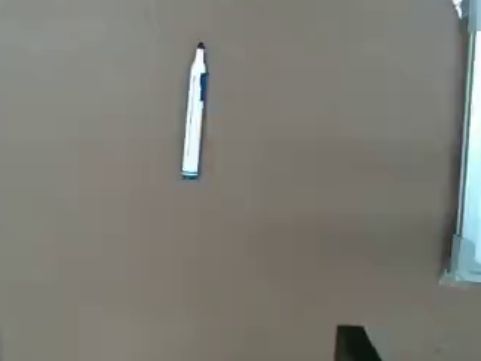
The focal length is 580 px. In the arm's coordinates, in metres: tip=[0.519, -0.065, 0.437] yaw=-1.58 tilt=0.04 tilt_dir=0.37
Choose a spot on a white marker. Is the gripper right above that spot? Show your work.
White marker: at (199, 70)
Spot straight below the gripper: (205, 158)
Error right in the image ≈ -0.006 m
Error up in the image ≈ 0.089 m
Image right, in the arm's axes = (cos(yaw), sin(yaw)) = (cos(-1.58), sin(-1.58)) = (-0.009, -1.000)
Image up, in the arm's axes = (-sin(yaw), cos(yaw)) = (1.000, -0.009)
Move = error right · image right + error up · image up = -0.006 · (-0.009, -1.000) + 0.089 · (1.000, -0.009) = (0.089, 0.005) m
Target = tip + move = (0.519, -0.065) + (0.089, 0.005) = (0.608, -0.060) m
Distance to move = √(0.089² + 0.005²) = 0.089 m
Lined up (within 0.02 m)? 0.089 ≥ 0.02, so no
